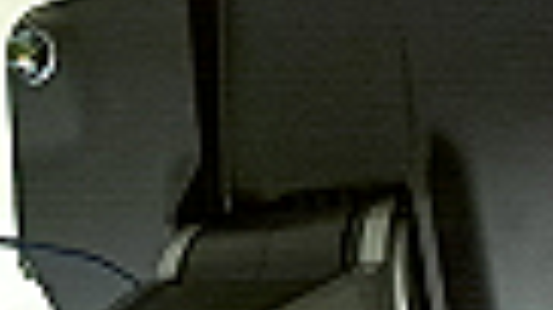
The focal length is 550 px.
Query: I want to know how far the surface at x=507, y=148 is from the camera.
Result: 14.7 in
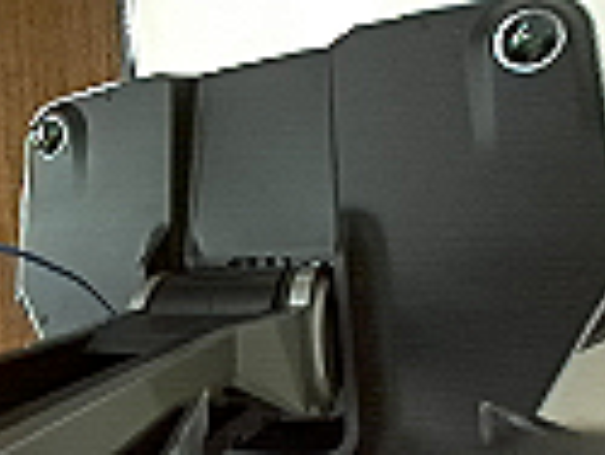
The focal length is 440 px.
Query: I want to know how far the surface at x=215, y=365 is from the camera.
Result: 9.4 in
